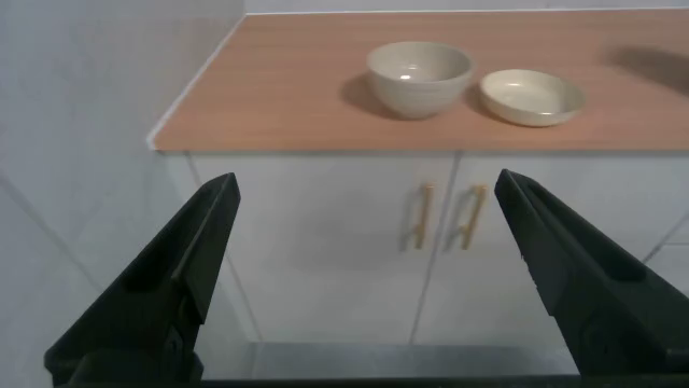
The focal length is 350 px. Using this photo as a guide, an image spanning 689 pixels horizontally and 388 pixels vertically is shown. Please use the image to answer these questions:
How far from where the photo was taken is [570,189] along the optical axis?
0.483 meters

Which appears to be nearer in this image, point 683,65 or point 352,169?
point 352,169

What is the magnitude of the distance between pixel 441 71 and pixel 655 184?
1.102ft

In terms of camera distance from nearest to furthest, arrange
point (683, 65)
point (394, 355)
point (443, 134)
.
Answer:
point (443, 134) → point (683, 65) → point (394, 355)

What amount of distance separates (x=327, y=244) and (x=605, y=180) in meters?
0.411

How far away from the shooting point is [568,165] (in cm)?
45.6

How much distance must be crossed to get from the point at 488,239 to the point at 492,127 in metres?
0.195

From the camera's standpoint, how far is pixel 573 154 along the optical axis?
0.436 meters

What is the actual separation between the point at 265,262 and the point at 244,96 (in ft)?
0.946

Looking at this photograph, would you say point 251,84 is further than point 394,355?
No

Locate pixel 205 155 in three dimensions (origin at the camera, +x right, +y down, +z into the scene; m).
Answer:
(-0.184, -0.057, 0.468)

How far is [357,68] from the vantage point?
59.7 centimetres

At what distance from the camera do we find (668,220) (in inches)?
20.46

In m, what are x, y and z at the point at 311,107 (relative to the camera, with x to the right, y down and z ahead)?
(-0.044, -0.128, 0.493)

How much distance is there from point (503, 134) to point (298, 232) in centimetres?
33.1

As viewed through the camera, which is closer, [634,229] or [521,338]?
[634,229]

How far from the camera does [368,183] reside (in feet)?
1.600

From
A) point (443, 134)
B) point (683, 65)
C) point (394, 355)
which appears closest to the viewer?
point (443, 134)

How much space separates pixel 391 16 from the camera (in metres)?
0.799

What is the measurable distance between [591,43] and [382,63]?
1.590ft

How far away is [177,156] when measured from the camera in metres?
0.457

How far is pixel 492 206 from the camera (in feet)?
1.680

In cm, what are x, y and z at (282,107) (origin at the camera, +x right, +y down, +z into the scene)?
(-8.5, -12.8, 49.2)
